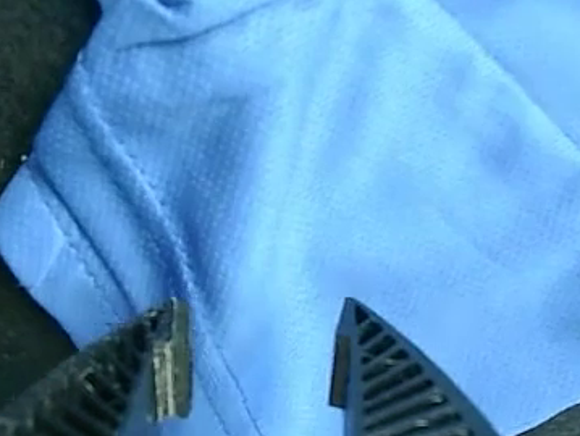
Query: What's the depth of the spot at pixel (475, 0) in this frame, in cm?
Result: Roughly 13.3cm
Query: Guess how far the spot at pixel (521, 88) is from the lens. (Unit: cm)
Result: Roughly 13.9cm
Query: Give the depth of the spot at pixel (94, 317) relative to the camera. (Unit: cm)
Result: Roughly 13.2cm
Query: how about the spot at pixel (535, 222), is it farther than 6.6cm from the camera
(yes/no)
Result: Yes
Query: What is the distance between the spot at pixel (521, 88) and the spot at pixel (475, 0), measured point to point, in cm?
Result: Roughly 1.8cm
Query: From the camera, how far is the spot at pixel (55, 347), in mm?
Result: Roughly 150mm
